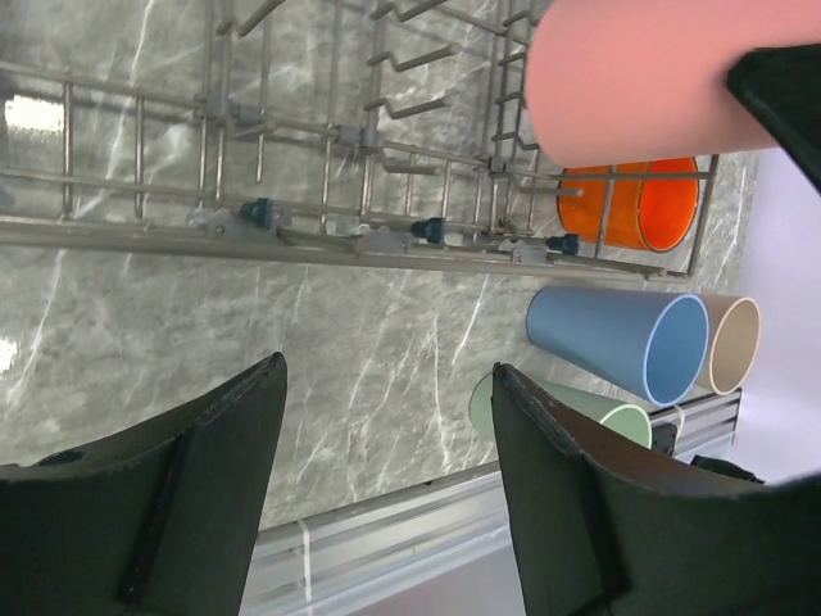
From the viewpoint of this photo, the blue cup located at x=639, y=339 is 35.7 cm away.
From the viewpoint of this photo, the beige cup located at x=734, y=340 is 46.5 cm away.
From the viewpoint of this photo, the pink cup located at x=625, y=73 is 20.8 cm away.
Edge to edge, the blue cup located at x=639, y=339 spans 7.3 cm.
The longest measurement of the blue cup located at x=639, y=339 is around 14.1 cm.
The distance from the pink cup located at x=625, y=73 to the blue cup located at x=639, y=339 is 20.5 cm.
